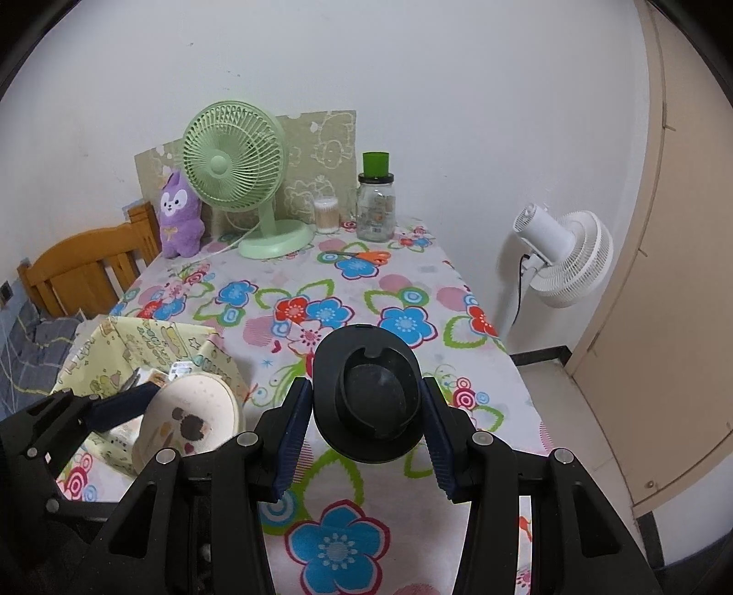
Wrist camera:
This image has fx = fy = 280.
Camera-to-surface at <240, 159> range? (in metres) 0.376 m
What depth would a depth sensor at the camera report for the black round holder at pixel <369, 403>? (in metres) 0.111 m
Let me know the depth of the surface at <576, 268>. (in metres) 0.521 m
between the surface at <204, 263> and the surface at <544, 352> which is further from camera the surface at <544, 352>
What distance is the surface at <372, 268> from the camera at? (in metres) 0.497 m
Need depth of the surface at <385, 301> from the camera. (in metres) 0.422 m
